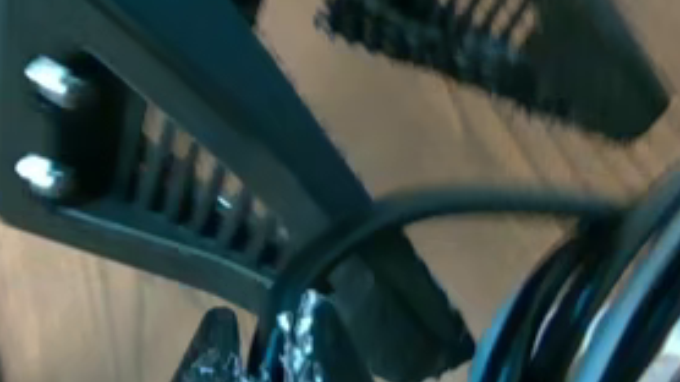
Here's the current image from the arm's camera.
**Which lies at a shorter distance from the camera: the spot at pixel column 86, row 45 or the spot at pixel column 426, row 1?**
The spot at pixel column 86, row 45

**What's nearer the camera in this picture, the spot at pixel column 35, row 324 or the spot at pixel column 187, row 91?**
The spot at pixel column 187, row 91

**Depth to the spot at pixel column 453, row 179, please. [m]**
0.423 metres

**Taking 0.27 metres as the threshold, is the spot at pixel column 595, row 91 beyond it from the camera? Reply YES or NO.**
NO

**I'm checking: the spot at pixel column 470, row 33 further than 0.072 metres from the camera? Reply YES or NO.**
YES

